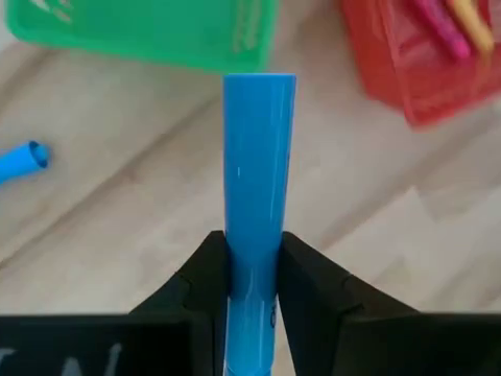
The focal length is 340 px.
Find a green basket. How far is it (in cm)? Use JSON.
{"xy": [210, 34], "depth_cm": 20.2}
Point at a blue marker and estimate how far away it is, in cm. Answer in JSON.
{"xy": [258, 93], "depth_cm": 7.5}
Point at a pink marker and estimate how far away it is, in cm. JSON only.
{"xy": [451, 36], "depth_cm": 21.3}
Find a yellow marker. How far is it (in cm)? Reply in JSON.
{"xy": [483, 42], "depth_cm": 21.7}
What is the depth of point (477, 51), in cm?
22.0
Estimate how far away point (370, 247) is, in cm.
25.8
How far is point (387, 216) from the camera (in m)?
0.253
